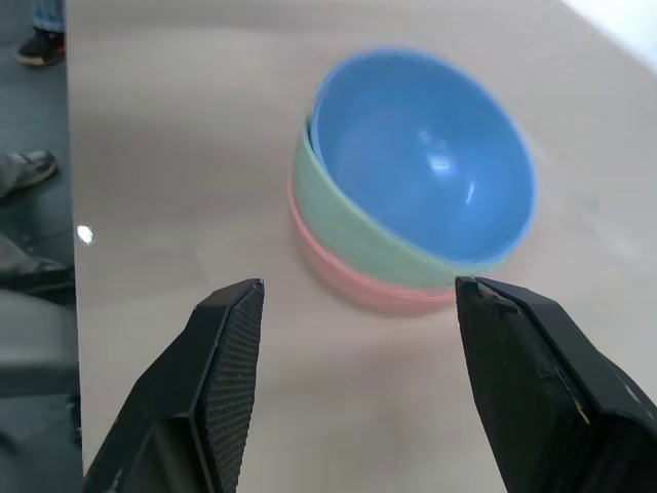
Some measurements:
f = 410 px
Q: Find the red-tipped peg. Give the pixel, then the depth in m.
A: I can't find the red-tipped peg in this picture.
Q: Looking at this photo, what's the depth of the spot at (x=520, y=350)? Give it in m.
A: Estimated at 0.067 m.
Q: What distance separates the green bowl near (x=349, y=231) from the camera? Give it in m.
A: 0.196 m.
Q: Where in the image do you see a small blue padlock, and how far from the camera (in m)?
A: There isn't a small blue padlock in this view.
